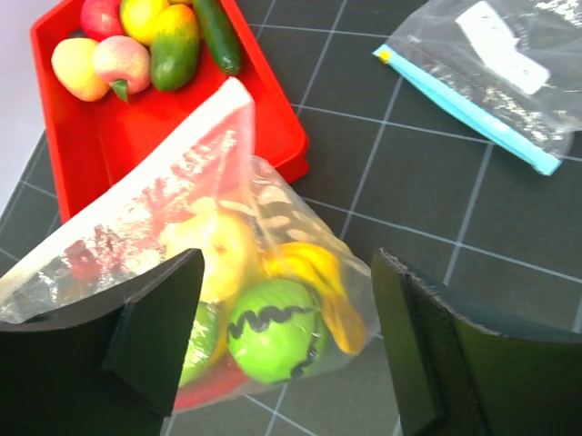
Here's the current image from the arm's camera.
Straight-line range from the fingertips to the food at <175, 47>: 16.4 in.
